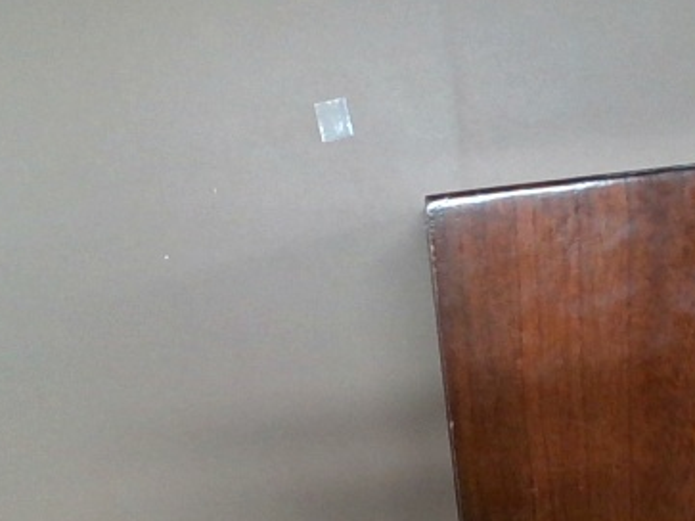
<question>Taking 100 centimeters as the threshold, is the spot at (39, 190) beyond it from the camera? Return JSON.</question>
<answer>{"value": false}</answer>
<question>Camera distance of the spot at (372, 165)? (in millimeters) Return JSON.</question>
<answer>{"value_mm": 566}</answer>
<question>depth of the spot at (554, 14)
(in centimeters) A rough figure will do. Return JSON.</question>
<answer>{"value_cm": 55}</answer>
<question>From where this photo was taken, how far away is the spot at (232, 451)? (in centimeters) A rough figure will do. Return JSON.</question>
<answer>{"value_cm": 58}</answer>
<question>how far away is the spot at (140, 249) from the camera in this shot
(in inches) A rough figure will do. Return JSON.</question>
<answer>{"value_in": 23}</answer>
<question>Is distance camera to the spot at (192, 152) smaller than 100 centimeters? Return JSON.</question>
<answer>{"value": true}</answer>
